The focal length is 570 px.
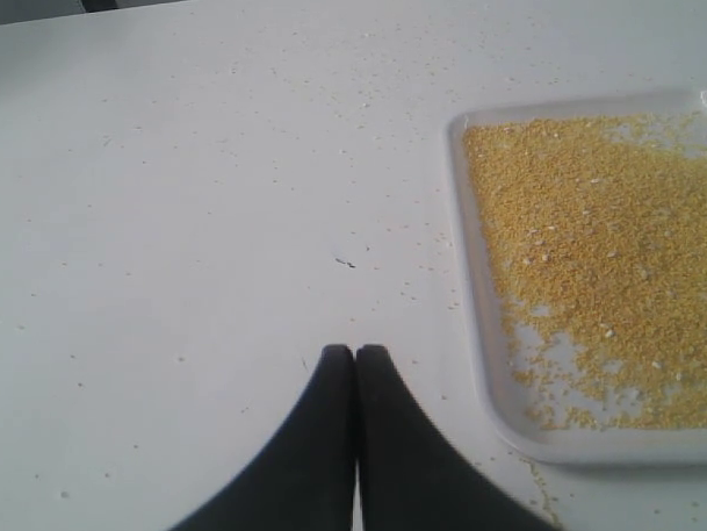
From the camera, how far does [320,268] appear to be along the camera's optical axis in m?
0.330

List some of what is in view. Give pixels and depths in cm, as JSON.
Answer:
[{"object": "tray", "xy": [476, 329], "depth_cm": 28.6}]

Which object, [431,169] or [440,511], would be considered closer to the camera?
[440,511]

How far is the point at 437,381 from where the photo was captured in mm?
271

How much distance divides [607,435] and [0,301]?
336 mm

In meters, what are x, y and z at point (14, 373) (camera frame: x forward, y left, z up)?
(0.305, 0.179, -0.057)

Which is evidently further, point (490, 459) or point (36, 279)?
point (36, 279)

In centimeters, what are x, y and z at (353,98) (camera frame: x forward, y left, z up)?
(46.3, 0.0, 13.7)

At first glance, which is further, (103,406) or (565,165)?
(565,165)

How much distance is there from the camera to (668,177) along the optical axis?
343mm

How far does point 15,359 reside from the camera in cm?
31.2

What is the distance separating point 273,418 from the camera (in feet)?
0.879

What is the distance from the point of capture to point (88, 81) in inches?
21.51

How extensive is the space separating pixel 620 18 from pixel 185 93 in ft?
1.289

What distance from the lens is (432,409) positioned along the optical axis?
0.860 ft

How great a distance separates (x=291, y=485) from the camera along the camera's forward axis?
7.1 centimetres

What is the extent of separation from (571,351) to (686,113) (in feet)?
0.729

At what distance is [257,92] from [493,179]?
235 mm
